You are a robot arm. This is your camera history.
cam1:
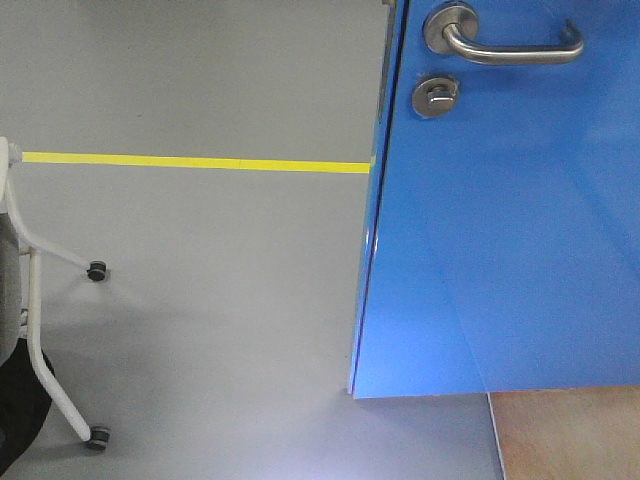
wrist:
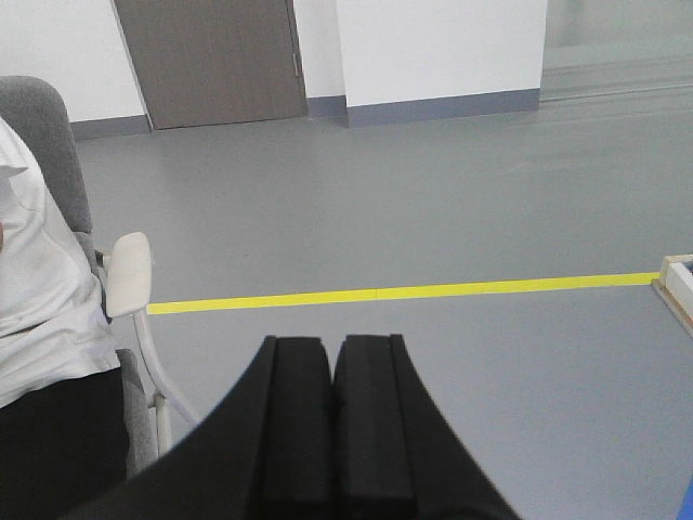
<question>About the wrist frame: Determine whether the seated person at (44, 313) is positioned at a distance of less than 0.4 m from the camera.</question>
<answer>no</answer>
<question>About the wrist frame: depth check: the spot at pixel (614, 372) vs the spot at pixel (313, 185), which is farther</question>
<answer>I'd go with the spot at pixel (313, 185).</answer>
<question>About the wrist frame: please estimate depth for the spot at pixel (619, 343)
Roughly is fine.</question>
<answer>Approximately 1.3 m.</answer>
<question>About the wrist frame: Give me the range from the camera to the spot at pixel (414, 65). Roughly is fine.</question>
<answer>Estimated at 2.6 m.</answer>
